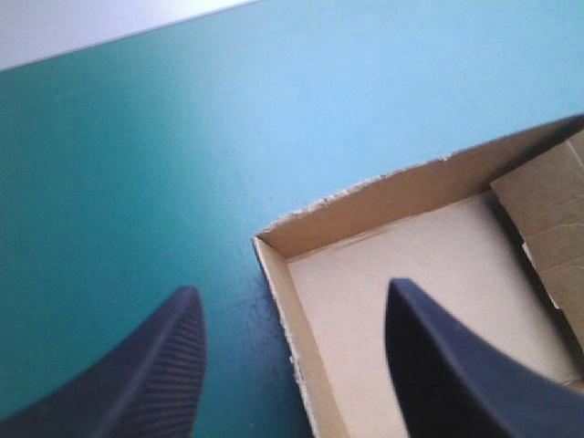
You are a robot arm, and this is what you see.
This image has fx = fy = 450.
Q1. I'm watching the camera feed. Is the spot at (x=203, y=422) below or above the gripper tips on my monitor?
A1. below

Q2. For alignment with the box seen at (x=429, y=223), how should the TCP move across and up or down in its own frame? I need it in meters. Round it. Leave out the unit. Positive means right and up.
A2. [0.13, -0.10]

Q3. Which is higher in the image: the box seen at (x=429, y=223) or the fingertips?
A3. the box seen at (x=429, y=223)

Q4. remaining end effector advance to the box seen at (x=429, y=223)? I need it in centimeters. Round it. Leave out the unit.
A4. 29

